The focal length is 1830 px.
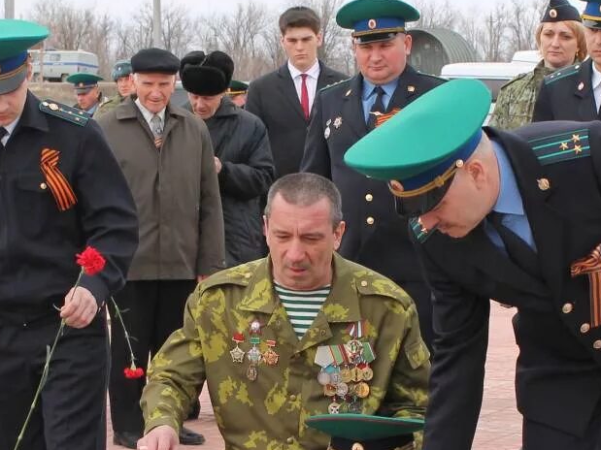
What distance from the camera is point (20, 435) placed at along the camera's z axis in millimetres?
5900

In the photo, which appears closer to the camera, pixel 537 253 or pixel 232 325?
pixel 537 253

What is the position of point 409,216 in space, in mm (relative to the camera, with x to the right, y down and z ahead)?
(263, -20, 4438)

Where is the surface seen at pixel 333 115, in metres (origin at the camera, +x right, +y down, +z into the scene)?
(0.12, -0.41, 6.95)

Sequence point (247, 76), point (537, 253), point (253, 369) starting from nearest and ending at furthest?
1. point (537, 253)
2. point (253, 369)
3. point (247, 76)

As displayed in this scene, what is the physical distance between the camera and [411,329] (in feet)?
17.5

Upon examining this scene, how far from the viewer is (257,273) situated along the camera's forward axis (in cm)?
536

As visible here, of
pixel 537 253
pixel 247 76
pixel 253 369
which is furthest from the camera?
pixel 247 76

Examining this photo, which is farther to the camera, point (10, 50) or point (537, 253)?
point (10, 50)

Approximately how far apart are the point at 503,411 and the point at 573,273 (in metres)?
4.81

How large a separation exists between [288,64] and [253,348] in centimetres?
390

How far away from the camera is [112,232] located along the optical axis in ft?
19.4

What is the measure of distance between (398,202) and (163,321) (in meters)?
4.33

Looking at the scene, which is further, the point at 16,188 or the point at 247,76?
the point at 247,76

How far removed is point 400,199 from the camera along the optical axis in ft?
14.1

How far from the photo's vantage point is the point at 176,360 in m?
5.27

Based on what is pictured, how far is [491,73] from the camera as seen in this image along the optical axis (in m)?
36.0

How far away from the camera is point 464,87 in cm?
440

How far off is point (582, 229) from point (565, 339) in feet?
1.16

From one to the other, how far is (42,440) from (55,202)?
0.79 metres

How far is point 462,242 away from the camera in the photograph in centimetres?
444

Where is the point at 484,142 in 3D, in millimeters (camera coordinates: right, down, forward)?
(436, -196, 4346)

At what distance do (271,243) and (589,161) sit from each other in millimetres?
1227
